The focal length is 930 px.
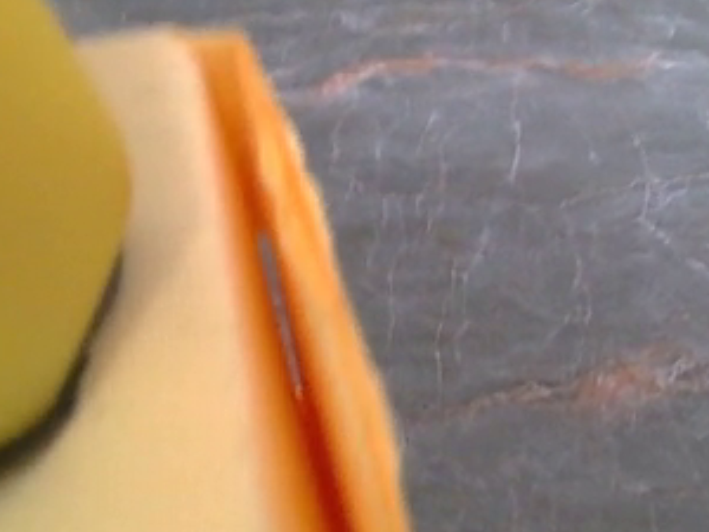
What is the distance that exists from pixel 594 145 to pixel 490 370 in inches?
2.74

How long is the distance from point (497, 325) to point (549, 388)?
18 mm

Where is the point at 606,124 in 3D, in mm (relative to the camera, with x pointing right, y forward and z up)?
(59, 213, 33)

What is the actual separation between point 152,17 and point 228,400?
24.0 centimetres

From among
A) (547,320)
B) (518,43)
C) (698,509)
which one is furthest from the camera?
(518,43)

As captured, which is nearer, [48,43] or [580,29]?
[48,43]

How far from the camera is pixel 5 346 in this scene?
0.040 m

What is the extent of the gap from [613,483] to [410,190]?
0.273 feet

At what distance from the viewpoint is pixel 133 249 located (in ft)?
0.159

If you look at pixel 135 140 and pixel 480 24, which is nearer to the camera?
pixel 135 140

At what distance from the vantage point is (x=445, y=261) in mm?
186

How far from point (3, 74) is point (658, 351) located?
0.144 meters

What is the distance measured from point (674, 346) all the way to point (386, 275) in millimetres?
58

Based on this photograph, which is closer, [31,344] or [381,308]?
[31,344]

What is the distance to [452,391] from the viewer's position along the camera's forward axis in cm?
16.2

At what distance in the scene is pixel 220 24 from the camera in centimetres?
26.0

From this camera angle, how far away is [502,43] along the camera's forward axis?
0.791 feet

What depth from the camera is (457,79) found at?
0.759 feet

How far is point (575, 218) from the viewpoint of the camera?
0.626 ft

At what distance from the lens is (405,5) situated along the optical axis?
0.850ft

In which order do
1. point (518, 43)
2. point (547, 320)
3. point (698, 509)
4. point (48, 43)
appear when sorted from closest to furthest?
point (48, 43), point (698, 509), point (547, 320), point (518, 43)

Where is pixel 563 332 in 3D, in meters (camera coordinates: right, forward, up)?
(0.039, 0.169, -0.012)

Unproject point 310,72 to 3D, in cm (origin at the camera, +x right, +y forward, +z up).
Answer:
(-1.0, 24.0, 4.9)
